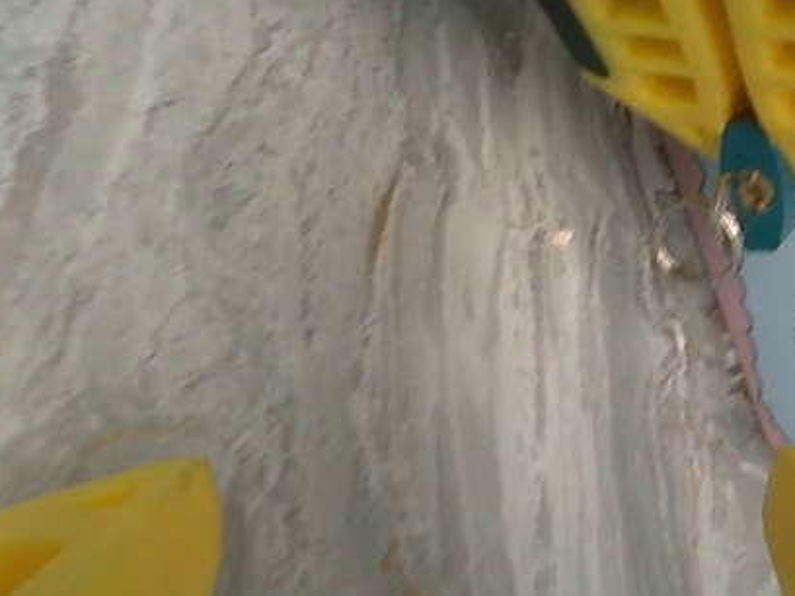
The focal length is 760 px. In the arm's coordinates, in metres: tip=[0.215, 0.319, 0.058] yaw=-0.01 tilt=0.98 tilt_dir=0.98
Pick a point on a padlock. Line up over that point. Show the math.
Padlock: pixel (757, 180)
Spot straight below the gripper: (332, 484)
Error right in the image ≈ 0.053 m
Error up in the image ≈ 0.049 m
Image right, in the arm's axes = (cos(yaw), sin(yaw)) = (cos(-0.01), sin(-0.01)) = (1.000, -0.010)
Image up, in the arm's axes = (-sin(yaw), cos(yaw)) = (0.010, 1.000)
Move = error right × image right + error up × image up = 0.053 × (1.000, -0.010) + 0.049 × (0.010, 1.000) = (0.053, 0.048) m
New position = tip + move = (0.215, 0.319) + (0.053, 0.048) = (0.268, 0.367) m
Distance to move = √(0.053² + 0.048²) = 0.072 m
Lined up already (within 0.02 m)? 0.072 ≥ 0.02, so no
